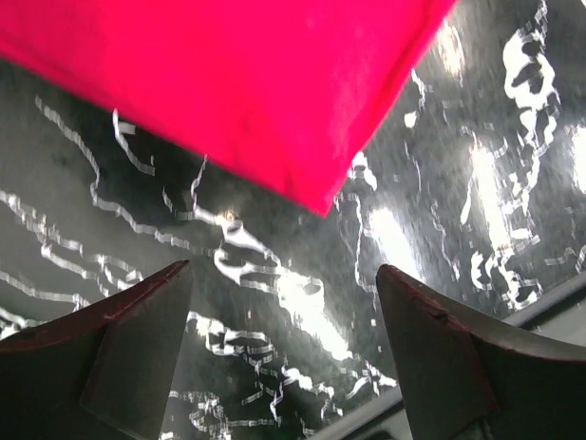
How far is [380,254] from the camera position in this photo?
0.211m

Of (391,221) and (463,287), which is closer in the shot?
(391,221)

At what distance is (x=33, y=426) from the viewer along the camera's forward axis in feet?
0.202

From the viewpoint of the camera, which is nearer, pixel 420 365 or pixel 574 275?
pixel 420 365

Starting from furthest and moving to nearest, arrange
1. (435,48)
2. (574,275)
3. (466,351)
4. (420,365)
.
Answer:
(574,275)
(435,48)
(420,365)
(466,351)

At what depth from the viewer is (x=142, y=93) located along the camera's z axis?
132mm

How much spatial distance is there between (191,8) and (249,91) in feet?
0.109

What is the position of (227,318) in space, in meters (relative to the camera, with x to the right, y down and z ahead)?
(-0.036, 0.055, 0.204)

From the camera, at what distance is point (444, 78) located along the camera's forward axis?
0.166m

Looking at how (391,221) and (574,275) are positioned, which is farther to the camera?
(574,275)

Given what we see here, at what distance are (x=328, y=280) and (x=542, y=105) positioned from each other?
0.144 metres

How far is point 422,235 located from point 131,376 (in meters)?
0.170

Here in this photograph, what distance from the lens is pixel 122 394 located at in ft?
0.288

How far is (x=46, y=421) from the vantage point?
0.064 metres

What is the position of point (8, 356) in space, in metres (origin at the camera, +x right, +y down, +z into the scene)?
(-0.041, 0.020, 0.052)

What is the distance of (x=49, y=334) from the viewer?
0.072 meters

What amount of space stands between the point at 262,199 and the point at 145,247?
0.189 ft

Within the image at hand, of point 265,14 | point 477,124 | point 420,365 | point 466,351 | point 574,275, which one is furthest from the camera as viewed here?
point 574,275

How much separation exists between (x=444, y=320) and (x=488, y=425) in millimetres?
24

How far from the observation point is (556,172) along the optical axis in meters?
0.218

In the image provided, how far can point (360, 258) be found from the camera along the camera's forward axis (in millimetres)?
208

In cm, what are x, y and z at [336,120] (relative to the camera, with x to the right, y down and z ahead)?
(1.8, -4.2, 15.7)

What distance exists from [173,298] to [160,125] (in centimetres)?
6.5
